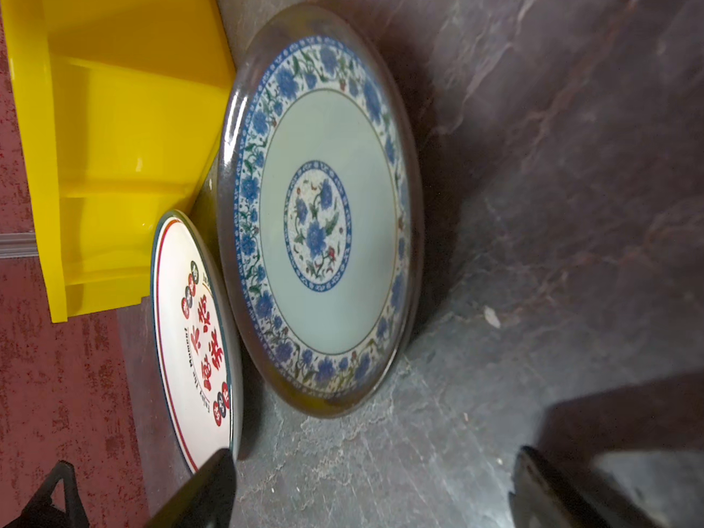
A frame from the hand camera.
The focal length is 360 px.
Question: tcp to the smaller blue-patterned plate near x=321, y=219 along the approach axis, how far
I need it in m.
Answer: Around 0.088 meters

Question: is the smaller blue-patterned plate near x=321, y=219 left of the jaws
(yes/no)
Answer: Yes

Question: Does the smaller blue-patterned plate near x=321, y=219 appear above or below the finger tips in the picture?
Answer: Above

